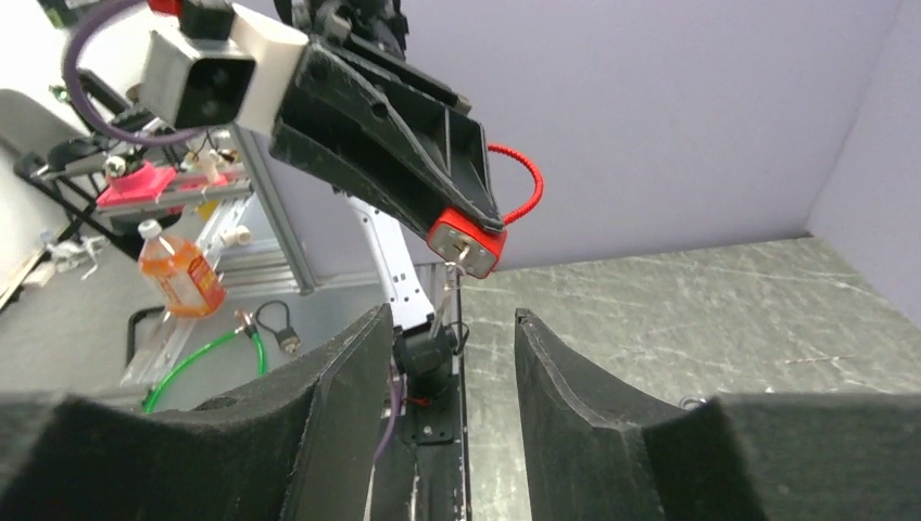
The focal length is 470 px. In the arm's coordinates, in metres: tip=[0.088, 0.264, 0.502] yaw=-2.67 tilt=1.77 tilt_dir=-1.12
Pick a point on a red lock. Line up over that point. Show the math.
Red lock: at (455, 236)
Spot straight below the gripper: below the image
Error right in the image ≈ -0.003 m
Error up in the image ≈ 0.069 m
Image right, in the arm's axes = (cos(yaw), sin(yaw)) = (cos(-2.67), sin(-2.67)) = (-0.891, -0.454)
Image up, in the arm's axes = (-sin(yaw), cos(yaw)) = (0.454, -0.891)
Move = error right × image right + error up × image up = -0.003 × (-0.891, -0.454) + 0.069 × (0.454, -0.891) = (0.034, -0.060) m
Goal = tip + move = (0.088, 0.264) + (0.034, -0.060) = (0.122, 0.204) m
Length of the move = √(0.034² + (-0.060)²) = 0.069 m
Lined up before moving (within 0.02 m)? 0.069 ≥ 0.02, so no
